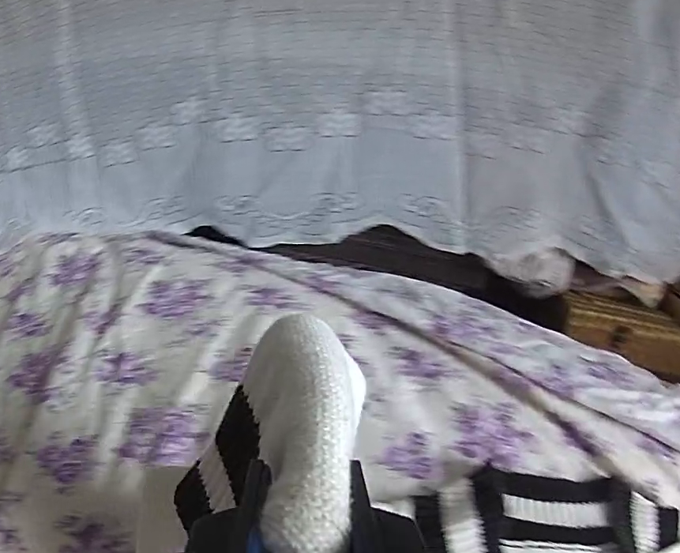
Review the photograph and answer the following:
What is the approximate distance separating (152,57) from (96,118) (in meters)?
0.112

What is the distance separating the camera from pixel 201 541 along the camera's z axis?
3.02 inches

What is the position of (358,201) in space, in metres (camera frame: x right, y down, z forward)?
(0.024, -0.092, 0.594)

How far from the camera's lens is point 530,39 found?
0.480 meters

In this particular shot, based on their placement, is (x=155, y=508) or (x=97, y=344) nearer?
(x=155, y=508)

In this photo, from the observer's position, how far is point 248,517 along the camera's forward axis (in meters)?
0.084

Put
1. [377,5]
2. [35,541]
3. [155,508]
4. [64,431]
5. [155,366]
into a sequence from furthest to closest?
[377,5]
[155,366]
[64,431]
[35,541]
[155,508]

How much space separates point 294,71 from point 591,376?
1.482 feet

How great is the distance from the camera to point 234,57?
523 millimetres

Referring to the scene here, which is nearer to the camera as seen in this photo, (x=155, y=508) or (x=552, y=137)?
(x=155, y=508)

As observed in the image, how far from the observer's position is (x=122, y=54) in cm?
51.7

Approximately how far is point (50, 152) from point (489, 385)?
0.613 m

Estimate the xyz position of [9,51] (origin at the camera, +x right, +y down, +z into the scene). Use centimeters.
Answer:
(-43.1, -33.0, 49.6)

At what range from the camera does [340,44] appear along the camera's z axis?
1.687ft

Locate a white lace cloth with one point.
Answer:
(312, 76)

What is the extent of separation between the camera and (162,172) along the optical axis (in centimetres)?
59.0

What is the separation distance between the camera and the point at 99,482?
277mm

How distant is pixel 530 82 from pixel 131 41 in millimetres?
469
